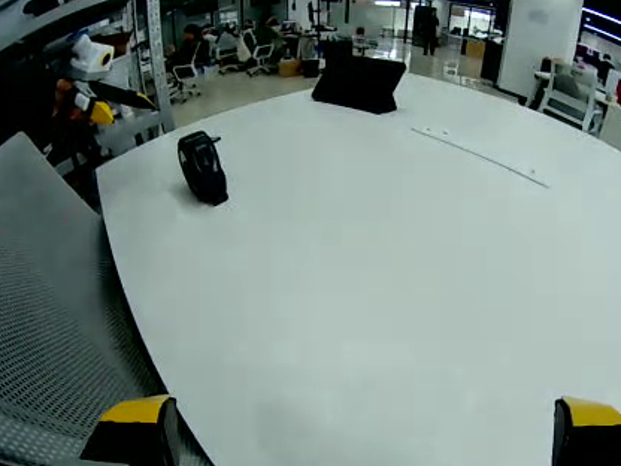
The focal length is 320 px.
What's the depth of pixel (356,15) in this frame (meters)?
It's 5.091m away.
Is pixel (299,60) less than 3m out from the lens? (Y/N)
N
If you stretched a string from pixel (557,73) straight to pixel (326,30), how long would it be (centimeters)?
It comes to 382.9cm.
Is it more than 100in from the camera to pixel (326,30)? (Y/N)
Y
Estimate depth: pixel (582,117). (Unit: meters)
It's 1.830m away.
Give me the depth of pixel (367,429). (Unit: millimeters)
Somewhere near 188mm.
